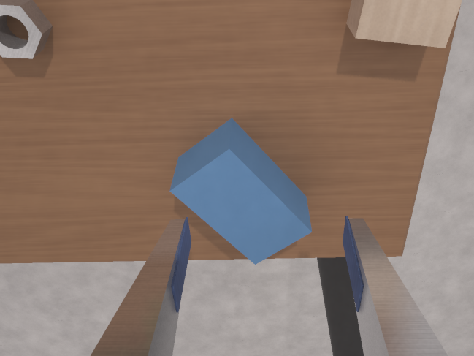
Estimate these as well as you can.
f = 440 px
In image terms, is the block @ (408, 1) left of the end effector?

No

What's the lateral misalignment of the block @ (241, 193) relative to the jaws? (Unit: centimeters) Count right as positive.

-1.0

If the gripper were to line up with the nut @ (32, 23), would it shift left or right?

left

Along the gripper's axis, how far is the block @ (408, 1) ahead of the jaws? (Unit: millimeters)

39

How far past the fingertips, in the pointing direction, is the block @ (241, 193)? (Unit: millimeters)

29

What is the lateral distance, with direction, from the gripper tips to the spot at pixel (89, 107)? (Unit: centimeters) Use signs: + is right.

-7.5

